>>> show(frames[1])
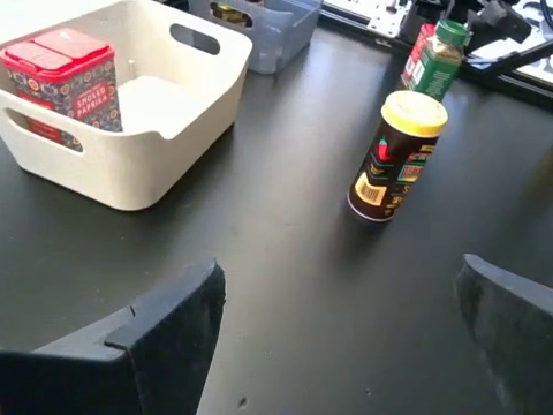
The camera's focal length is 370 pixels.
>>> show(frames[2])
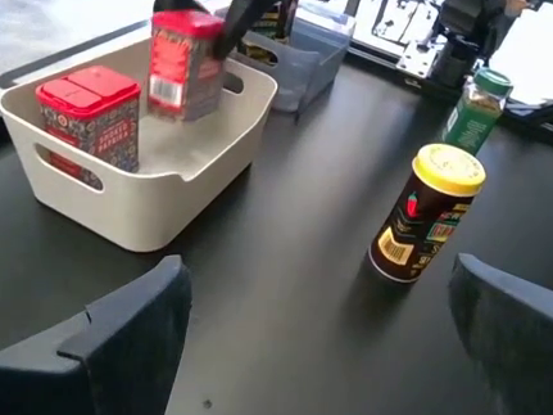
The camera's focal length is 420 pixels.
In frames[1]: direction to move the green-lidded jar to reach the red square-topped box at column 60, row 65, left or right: left
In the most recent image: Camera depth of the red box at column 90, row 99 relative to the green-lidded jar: closer.
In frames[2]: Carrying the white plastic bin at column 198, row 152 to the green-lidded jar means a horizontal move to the right in the frame.
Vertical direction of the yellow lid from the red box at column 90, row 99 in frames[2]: down
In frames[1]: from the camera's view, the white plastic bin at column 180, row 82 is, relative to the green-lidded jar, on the left.
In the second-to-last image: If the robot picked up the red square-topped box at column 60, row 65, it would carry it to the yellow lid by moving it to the right in the frame.
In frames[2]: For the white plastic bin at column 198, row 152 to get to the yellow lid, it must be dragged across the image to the right.
